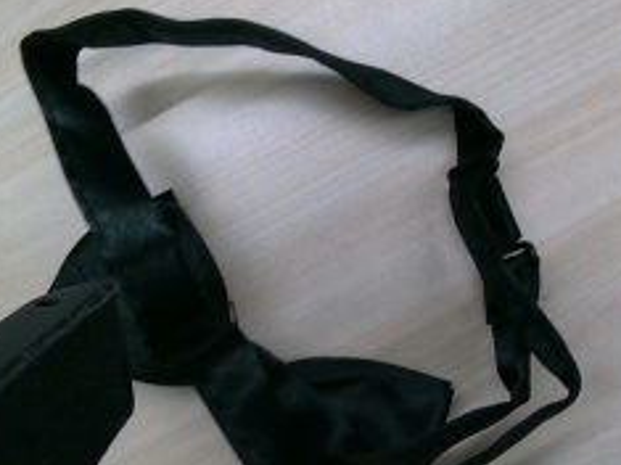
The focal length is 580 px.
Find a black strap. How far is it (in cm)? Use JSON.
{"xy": [165, 294], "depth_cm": 12.3}
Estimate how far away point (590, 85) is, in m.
0.14
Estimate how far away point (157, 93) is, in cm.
15.2
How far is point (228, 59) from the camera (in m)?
0.15
